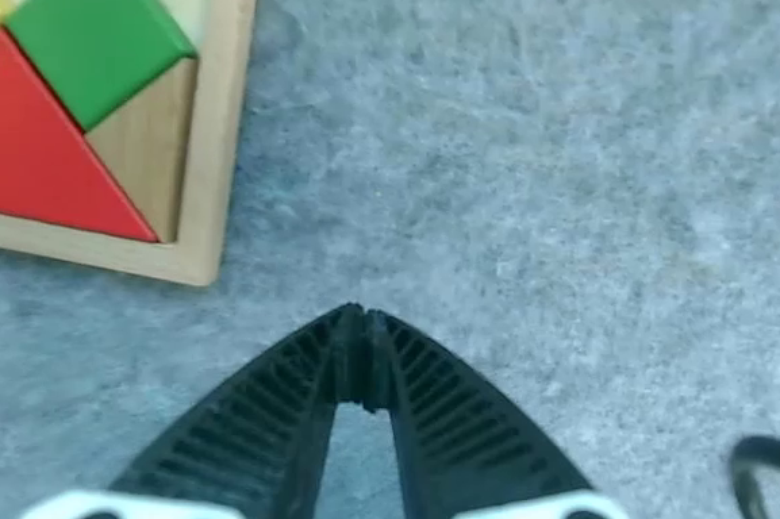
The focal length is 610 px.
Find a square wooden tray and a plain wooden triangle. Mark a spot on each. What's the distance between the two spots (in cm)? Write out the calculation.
Square wooden tray: pixel (187, 261), depth ≈ 16.1 cm
Plain wooden triangle: pixel (141, 141), depth ≈ 15.8 cm
Difference across the image ≈ 3.3 cm
Depth difference = 16.1 − 15.8 = 0.3 cm
Distance = √(difference across the image² + depth difference²) = √(3.3² + 0.3²) = 3.3 cm
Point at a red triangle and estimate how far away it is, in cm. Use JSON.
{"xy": [25, 164], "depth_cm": 16.0}
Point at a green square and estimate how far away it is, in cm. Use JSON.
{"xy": [96, 29], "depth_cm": 15.3}
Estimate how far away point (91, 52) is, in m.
0.153
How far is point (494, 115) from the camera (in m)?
0.159
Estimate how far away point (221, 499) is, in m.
0.078
